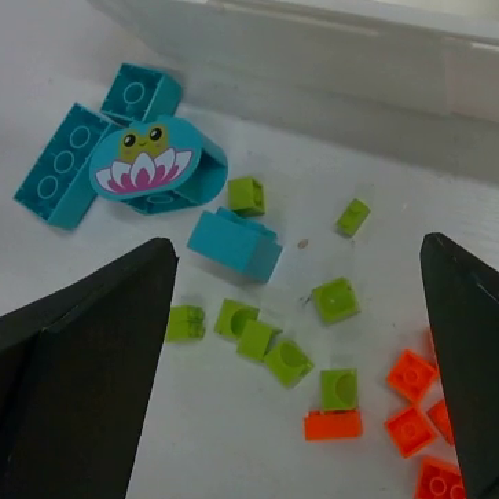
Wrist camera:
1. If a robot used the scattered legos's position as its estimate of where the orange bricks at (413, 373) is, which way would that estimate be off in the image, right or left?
left
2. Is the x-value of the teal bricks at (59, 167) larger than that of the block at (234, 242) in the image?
no
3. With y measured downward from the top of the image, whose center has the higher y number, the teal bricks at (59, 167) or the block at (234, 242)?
the block
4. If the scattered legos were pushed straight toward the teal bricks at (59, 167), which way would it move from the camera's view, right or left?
left
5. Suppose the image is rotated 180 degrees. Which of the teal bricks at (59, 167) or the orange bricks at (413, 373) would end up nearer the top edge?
the orange bricks
